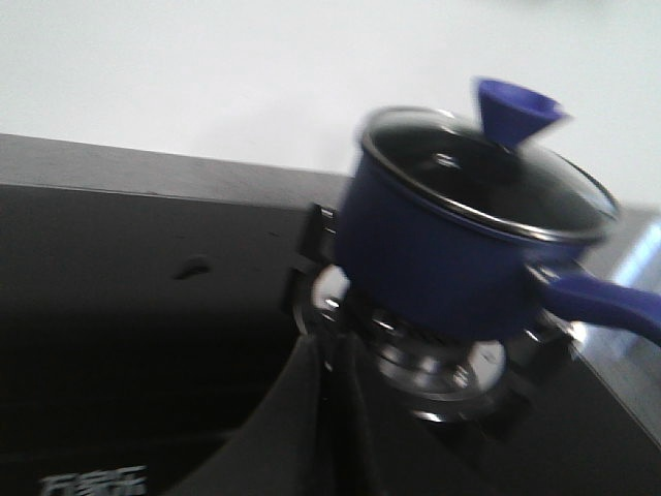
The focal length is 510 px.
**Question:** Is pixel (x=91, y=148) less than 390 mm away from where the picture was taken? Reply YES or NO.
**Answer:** NO.

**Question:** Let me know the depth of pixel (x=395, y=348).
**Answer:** 333 mm.

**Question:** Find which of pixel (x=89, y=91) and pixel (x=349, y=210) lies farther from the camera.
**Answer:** Pixel (x=89, y=91).

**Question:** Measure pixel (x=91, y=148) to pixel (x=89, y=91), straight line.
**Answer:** 56 mm.

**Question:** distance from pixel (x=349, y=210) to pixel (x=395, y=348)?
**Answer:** 98 mm.

